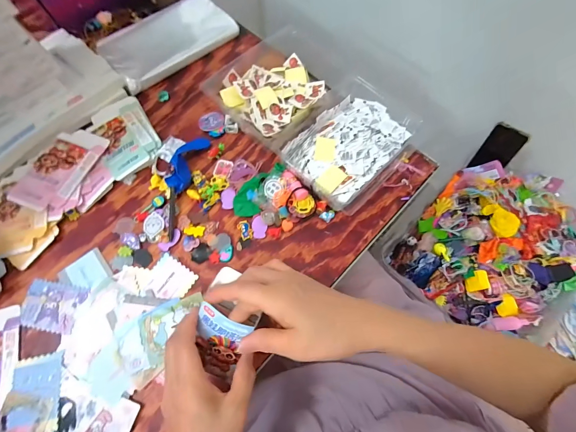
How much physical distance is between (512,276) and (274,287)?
1.987ft

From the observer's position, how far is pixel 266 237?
16.97 inches

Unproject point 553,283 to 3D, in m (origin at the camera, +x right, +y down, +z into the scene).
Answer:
(0.549, 0.139, 0.589)

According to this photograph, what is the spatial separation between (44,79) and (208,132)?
0.258 m

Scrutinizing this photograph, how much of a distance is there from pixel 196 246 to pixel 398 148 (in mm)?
345

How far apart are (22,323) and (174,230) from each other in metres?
0.231

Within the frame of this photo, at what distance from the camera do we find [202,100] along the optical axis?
528mm

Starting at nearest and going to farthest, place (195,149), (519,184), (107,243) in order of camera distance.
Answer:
(107,243)
(195,149)
(519,184)

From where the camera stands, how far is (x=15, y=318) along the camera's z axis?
0.392 m

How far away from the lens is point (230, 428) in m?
0.261

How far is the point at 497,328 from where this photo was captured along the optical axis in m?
0.583

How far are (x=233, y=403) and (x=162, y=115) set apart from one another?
470 millimetres

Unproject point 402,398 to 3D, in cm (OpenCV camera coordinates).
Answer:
(13.4, 21.2, 33.2)

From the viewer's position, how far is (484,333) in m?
0.277

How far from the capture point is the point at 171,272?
41.2 centimetres

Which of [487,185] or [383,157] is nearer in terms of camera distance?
[383,157]

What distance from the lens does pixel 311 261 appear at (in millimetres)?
421

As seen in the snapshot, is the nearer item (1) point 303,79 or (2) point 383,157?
(2) point 383,157

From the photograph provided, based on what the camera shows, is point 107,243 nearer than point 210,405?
No

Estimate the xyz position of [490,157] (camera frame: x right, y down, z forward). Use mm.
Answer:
(534, -155, 752)

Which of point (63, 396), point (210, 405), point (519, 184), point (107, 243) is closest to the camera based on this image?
point (210, 405)

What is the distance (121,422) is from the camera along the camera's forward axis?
0.342m

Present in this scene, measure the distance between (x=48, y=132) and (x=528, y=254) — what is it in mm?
958
